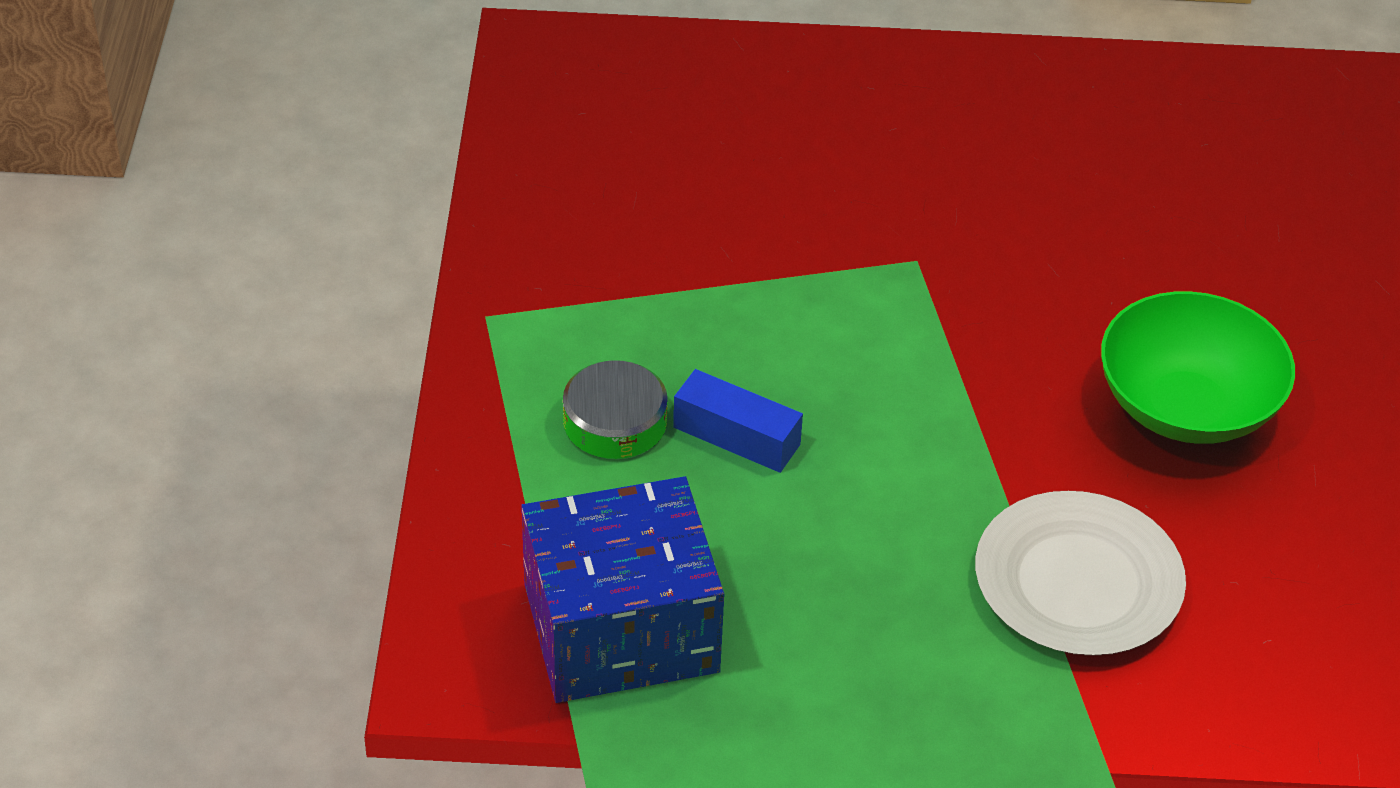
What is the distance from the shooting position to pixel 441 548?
2066 millimetres

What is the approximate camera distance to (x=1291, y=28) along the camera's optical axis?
3.696 meters

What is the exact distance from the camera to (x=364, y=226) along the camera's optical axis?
337.5cm

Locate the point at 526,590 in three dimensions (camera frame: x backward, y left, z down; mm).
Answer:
(-2035, 134, 152)

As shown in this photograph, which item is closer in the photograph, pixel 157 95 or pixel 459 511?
pixel 459 511

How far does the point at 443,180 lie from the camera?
3438mm

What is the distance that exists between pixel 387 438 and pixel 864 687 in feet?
4.131

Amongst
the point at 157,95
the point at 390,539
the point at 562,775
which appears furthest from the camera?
the point at 157,95

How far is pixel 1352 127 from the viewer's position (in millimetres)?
2435

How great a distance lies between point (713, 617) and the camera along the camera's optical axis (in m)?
1.937

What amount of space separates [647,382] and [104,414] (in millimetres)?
1203

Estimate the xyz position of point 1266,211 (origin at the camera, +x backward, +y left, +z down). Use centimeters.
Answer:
(-235.5, -50.7, -16.3)

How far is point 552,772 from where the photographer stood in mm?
2811

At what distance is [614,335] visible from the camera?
7.310 ft

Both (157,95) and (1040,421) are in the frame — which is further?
(157,95)

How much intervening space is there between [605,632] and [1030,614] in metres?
0.340

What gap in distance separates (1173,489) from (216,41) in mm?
1905
